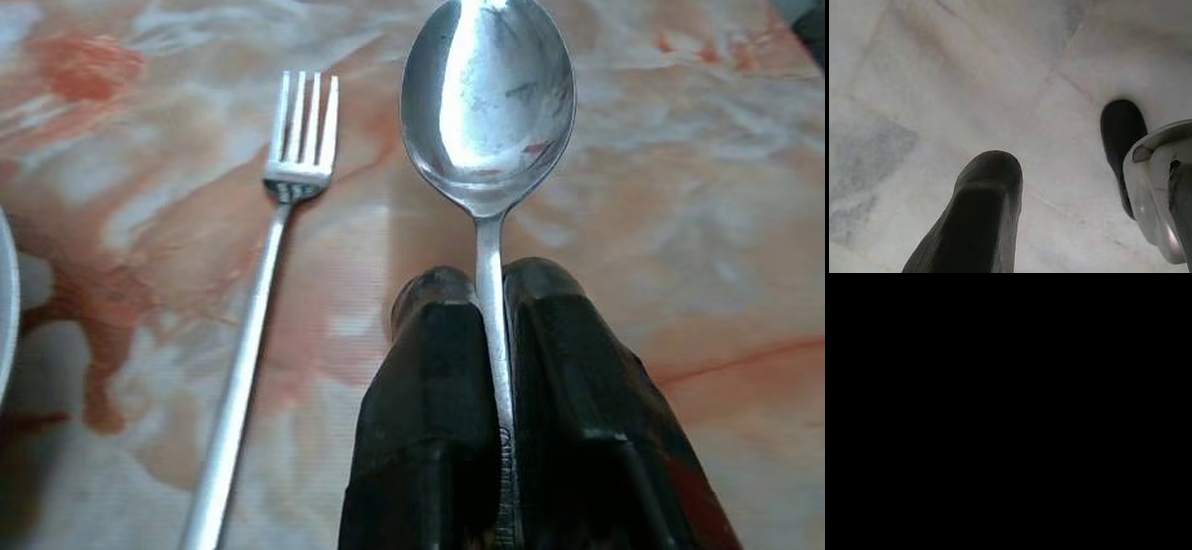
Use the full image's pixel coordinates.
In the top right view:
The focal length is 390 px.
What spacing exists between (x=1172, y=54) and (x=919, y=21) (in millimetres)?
408

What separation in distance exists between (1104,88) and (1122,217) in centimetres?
21.8

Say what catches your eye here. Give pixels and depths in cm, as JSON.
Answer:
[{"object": "floor", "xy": [942, 46], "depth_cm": 64.7}]

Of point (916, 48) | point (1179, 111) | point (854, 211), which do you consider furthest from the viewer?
point (854, 211)

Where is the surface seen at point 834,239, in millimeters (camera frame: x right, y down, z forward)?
(-317, 188, 752)

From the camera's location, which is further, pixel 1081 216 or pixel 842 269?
pixel 842 269

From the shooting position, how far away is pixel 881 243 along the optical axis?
28.95 inches

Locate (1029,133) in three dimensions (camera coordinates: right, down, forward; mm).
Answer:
(32, -4, 643)

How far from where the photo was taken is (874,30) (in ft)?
2.19

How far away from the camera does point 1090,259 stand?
661mm

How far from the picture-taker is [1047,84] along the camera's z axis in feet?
2.04

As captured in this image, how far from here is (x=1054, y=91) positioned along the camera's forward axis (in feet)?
2.04

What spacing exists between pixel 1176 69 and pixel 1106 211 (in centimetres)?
25.8

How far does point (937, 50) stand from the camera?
2.133 feet

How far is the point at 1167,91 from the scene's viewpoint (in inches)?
23.20

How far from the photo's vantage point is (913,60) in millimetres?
661

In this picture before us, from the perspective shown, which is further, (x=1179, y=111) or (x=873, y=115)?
(x=873, y=115)

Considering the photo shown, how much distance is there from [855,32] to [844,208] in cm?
30.9
